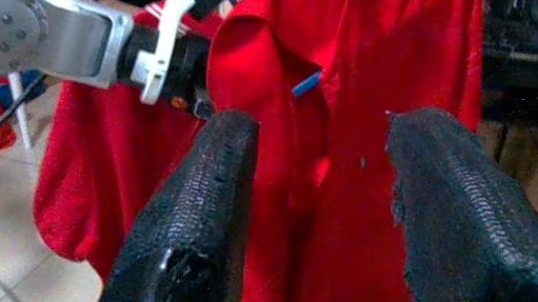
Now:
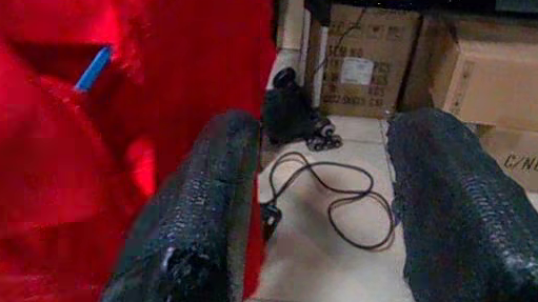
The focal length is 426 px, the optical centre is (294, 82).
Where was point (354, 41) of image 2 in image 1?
hidden
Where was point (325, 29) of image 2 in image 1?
hidden
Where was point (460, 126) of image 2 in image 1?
on the gripper
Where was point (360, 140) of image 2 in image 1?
hidden
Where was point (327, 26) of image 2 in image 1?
hidden
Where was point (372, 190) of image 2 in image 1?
out of view
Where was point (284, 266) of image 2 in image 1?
out of view
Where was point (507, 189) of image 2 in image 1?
on the gripper
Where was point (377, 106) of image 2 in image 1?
hidden
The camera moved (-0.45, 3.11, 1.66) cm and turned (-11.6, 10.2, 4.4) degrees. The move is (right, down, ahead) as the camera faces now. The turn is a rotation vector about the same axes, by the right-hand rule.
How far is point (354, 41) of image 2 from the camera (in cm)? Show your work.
Same point in image 1: hidden, so can't triangulate
Depth ~ 116.4 cm
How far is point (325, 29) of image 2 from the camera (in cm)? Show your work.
Same point in image 1: hidden, so can't triangulate
Depth ~ 112.2 cm
